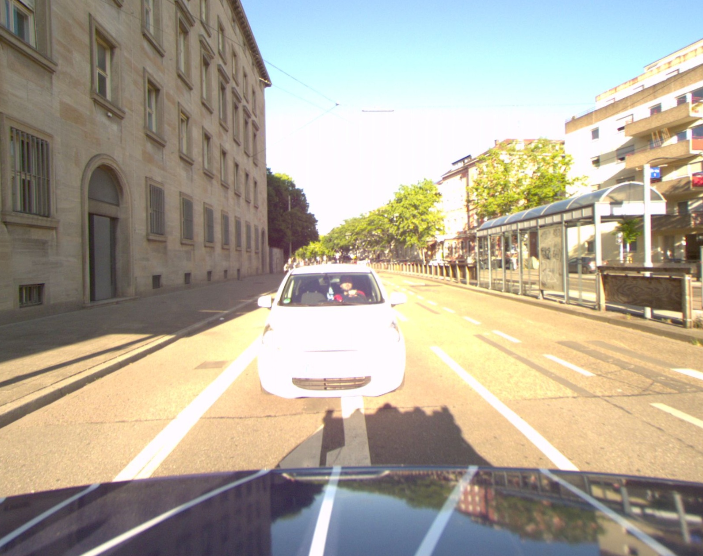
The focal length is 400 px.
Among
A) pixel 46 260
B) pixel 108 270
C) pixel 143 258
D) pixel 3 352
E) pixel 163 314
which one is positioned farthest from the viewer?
pixel 143 258

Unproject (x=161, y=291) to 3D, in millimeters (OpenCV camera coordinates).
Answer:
(-7908, 545, 16315)

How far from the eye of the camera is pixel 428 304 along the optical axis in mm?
14096

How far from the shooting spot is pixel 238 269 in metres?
29.5

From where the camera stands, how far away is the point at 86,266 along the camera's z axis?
37.6 feet

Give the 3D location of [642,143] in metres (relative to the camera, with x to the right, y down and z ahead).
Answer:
(25.07, -11.72, 35.52)

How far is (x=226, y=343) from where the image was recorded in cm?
835

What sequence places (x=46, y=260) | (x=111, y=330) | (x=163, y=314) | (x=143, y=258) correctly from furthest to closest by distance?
(x=143, y=258) → (x=163, y=314) → (x=46, y=260) → (x=111, y=330)

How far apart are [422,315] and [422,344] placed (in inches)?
148

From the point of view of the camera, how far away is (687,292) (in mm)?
7089

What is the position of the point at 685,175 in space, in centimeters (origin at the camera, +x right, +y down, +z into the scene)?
(2616, -805, 3250)

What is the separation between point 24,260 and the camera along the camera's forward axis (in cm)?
919

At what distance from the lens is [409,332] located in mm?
9069

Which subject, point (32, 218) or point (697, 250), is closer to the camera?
point (32, 218)

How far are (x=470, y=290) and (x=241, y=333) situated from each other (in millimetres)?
11286

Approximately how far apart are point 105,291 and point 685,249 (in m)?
39.9

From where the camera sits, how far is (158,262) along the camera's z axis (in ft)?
53.1

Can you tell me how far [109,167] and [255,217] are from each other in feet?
72.9

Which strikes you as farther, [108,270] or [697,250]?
[697,250]

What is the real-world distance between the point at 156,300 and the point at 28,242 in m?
6.11

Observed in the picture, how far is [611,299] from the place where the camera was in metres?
9.36

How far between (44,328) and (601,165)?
1798 inches

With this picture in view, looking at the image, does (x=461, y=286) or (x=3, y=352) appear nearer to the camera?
(x=3, y=352)
